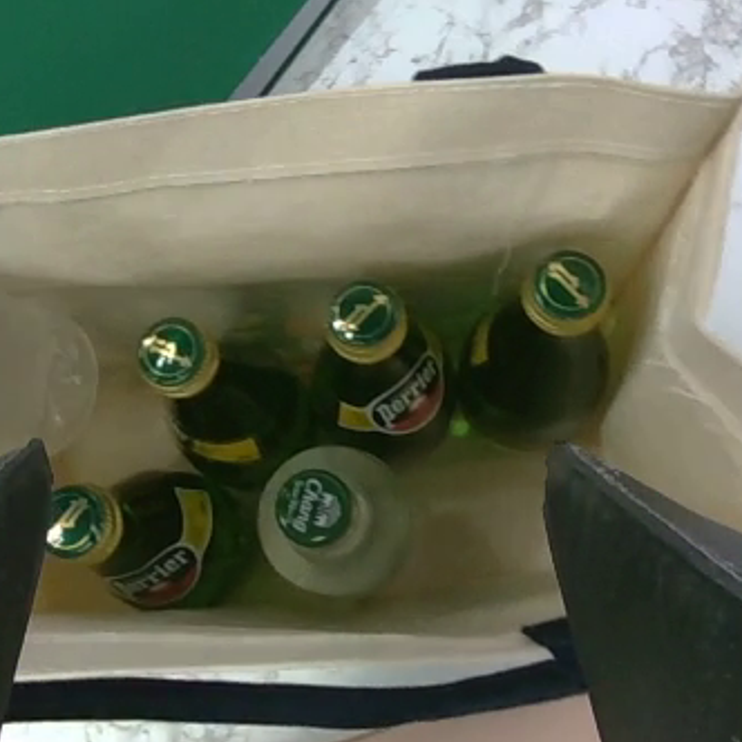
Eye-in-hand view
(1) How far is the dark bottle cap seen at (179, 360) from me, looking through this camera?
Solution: Somewhere near 30.8 centimeters.
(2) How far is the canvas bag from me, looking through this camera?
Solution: Somewhere near 28.2 centimeters.
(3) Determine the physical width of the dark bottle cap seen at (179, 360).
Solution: The dark bottle cap seen at (179, 360): about 2.9 centimeters.
